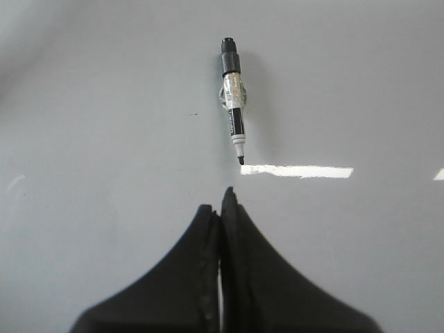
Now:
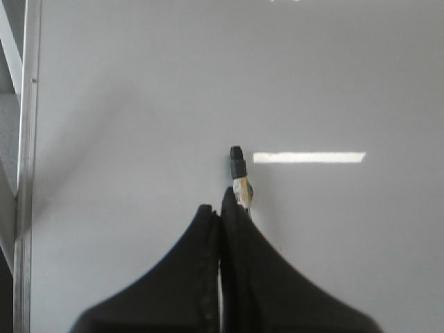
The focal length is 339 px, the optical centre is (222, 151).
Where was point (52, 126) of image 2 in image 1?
[1, 14]
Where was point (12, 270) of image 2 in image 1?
out of view
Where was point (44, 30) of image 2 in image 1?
out of view
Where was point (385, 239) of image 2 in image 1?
[393, 156]
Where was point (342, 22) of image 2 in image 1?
out of view
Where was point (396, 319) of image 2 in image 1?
[406, 251]
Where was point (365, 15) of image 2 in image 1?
out of view
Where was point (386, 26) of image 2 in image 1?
out of view
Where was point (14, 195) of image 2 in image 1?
out of view
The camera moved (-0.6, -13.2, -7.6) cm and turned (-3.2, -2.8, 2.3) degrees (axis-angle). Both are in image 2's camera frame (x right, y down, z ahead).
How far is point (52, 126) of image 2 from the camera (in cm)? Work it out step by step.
In image 1: (1, 14)
Lens distortion: small
Corrected for the turn = (1, 14) rotated by (3.2, 2.8, -2.3) degrees = (14, 5)
Parallax in y = 5 - 126 = -121 px
Pixels from centre = 5 - 151 = -146 px
Depth = (focal length × move down - pixels from centre × move ahead) / parallax = (339 × (-13.2) - (-146) × (-7.6)) / (-121) = (-4474.8 - 1109.6) / (-121) = -5584.4 / (-121) = 46.2 cm
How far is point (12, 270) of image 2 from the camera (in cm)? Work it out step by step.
In image 1: out of view, so can't triangulate
Depth ≈ 43.4 cm
